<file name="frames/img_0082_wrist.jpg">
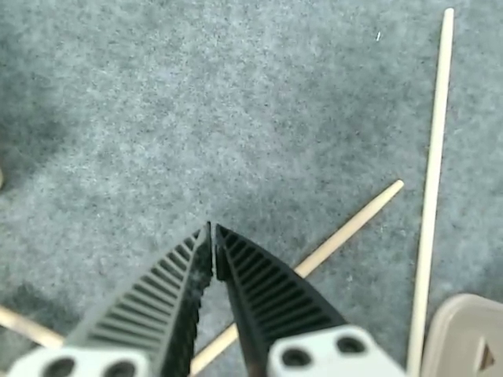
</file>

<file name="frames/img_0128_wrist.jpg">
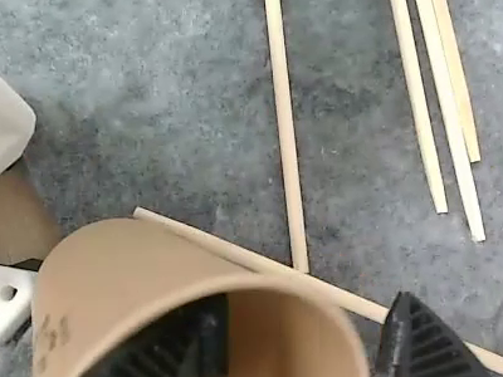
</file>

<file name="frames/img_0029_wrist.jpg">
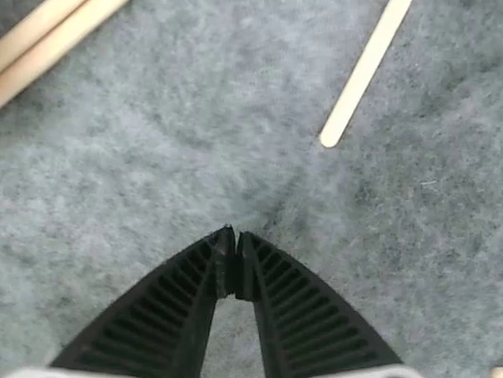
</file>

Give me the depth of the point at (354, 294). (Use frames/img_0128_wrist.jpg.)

roughly 20.2 cm

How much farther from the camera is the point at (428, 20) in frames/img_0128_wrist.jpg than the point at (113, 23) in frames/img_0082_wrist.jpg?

6.3 cm

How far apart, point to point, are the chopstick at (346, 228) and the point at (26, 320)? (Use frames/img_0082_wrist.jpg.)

roughly 14.0 cm

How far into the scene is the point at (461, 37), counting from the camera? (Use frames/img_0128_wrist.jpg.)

roughly 22.4 cm

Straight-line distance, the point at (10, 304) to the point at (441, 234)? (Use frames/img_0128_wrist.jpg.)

roughly 15.0 cm

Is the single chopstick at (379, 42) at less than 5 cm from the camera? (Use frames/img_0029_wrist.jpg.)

no

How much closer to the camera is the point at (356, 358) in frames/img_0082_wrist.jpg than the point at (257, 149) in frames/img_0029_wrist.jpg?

5.7 cm

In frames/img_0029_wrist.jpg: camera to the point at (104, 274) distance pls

roughly 13.3 cm

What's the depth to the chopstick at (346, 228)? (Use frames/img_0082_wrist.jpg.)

roughly 16.3 cm

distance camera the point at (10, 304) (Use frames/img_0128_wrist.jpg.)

roughly 18.0 cm

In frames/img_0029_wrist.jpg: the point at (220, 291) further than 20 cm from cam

no

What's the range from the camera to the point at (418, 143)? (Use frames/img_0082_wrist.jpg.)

roughly 17.6 cm

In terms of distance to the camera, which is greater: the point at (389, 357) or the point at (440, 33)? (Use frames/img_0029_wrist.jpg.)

the point at (440, 33)

